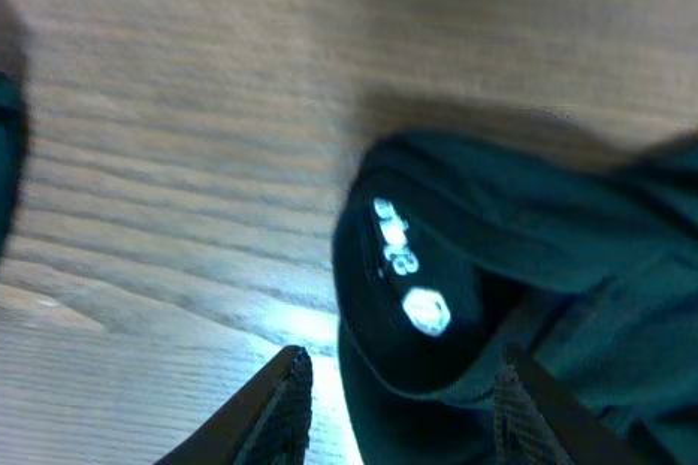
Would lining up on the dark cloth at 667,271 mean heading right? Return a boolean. True
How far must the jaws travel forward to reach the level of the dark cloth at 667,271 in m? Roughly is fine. 0.08
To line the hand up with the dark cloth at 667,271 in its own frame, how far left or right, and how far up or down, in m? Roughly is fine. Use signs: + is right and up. [0.10, -0.03]
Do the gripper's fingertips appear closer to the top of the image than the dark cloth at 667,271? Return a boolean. False
